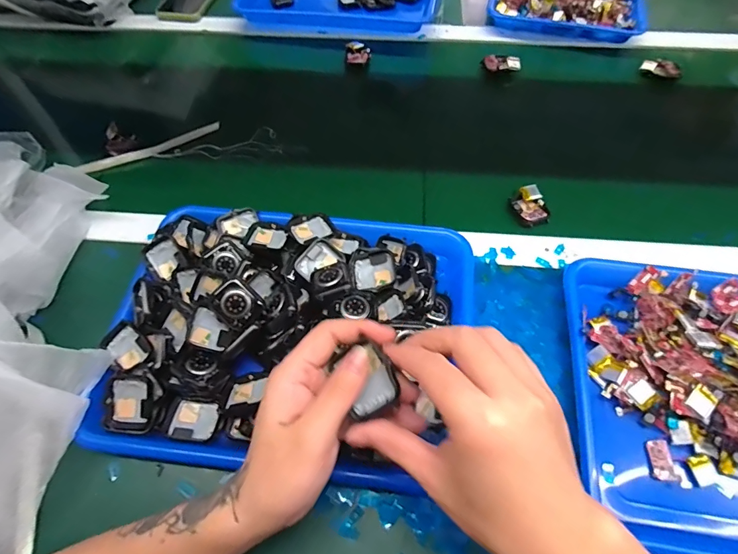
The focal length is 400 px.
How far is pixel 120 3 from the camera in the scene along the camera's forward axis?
67.8 cm

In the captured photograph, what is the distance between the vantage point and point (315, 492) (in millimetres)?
234

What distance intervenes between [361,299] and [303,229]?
10.7 cm

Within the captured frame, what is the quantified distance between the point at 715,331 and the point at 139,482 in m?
0.518

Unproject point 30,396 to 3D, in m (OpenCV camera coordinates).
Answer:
(-0.264, 0.093, 0.313)

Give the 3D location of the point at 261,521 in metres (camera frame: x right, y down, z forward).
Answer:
(-0.061, 0.139, 0.229)

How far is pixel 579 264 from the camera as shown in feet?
1.325

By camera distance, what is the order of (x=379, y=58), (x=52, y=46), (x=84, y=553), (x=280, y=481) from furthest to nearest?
1. (x=52, y=46)
2. (x=379, y=58)
3. (x=84, y=553)
4. (x=280, y=481)

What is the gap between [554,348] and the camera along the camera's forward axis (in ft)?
1.288

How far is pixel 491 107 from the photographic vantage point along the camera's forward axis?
2.101ft

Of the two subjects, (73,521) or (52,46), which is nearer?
(73,521)

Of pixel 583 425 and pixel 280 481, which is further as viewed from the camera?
pixel 583 425

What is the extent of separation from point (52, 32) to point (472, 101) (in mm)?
722

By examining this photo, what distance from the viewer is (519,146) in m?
0.686

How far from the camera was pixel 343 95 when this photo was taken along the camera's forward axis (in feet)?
2.113

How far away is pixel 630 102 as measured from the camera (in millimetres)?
632

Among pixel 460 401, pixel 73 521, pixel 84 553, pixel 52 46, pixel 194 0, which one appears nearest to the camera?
pixel 460 401

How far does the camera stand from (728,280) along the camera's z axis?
385mm

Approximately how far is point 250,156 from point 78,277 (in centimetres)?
24.8

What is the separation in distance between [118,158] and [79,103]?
431 millimetres

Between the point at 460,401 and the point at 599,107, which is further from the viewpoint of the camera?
the point at 599,107

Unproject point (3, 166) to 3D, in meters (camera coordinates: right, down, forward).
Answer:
(-0.365, -0.111, 0.402)

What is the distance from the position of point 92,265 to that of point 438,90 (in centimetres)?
53.3
